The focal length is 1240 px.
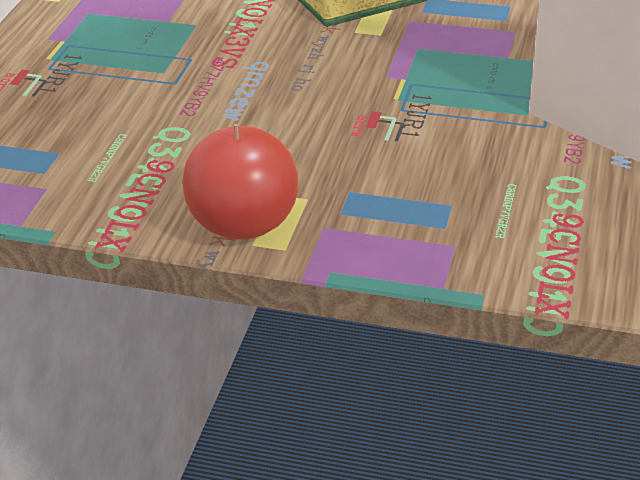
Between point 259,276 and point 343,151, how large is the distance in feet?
0.489

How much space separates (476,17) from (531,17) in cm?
4.7

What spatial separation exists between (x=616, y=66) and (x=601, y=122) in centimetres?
4.9

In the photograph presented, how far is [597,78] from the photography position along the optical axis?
88.3 centimetres

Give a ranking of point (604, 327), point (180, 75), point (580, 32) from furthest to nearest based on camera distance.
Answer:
1. point (180, 75)
2. point (580, 32)
3. point (604, 327)

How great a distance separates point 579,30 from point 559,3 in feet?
0.078

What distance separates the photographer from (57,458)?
1.336 metres

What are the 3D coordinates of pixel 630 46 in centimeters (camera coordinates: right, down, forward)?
(21.2, -13.2, 85.0)

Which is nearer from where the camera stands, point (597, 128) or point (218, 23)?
point (597, 128)

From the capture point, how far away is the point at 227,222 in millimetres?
799

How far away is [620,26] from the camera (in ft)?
2.782

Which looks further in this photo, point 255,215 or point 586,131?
point 586,131

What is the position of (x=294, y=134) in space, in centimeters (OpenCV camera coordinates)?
(-1.9, -7.9, 93.3)

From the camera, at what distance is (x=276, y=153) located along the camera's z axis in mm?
803

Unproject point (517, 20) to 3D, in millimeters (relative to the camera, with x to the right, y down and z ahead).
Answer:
(168, -187, 1060)

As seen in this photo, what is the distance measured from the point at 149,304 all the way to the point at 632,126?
2.669 ft

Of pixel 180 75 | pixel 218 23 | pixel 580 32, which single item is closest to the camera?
pixel 580 32

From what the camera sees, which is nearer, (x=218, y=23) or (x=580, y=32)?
(x=580, y=32)

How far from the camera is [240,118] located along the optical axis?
95.2 cm

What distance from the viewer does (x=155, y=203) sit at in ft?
2.853

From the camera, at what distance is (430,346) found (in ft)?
6.489

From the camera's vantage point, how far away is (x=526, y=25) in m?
1.052

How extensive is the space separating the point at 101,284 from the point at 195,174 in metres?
0.619
